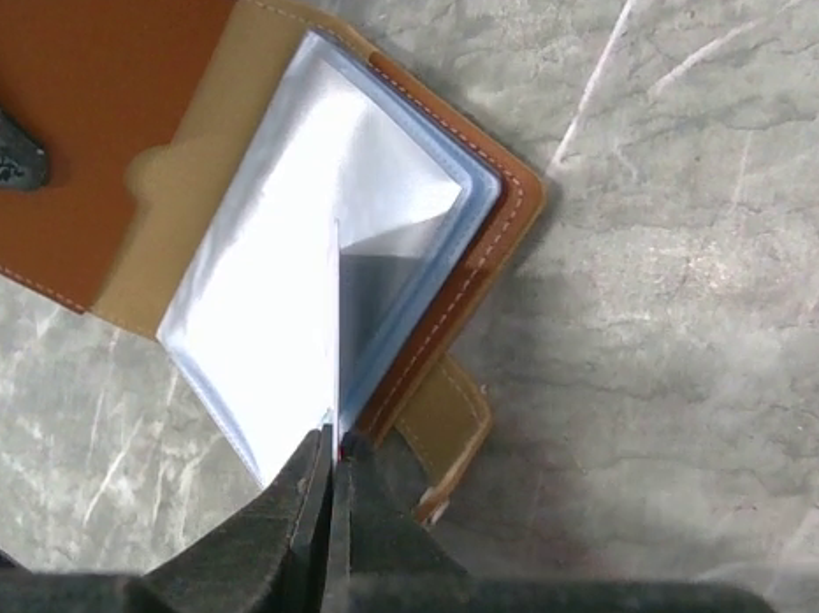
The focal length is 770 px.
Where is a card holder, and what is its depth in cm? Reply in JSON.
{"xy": [120, 41], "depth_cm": 16.8}
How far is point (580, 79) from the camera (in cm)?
14.9
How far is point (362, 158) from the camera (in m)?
0.168
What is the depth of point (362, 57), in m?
0.174
